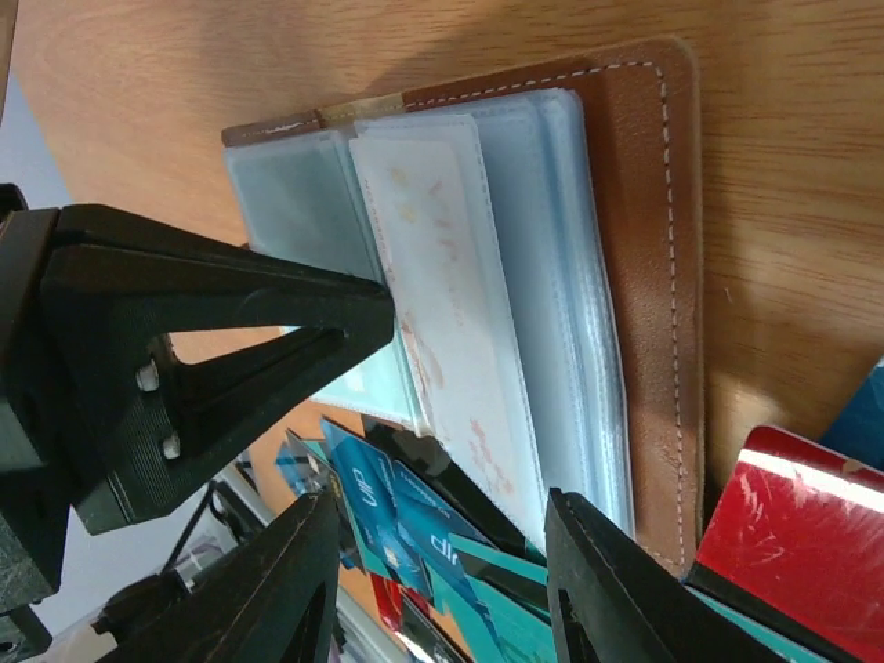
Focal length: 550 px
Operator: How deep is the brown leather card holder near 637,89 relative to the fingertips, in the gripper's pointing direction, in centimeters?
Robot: 2.3 centimeters
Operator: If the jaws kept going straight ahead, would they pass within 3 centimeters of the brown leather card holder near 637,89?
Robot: No
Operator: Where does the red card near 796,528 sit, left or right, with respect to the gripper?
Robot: Right
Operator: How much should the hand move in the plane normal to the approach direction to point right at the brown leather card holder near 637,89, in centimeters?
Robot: Right by 3.1 centimeters; up by 6.9 centimeters
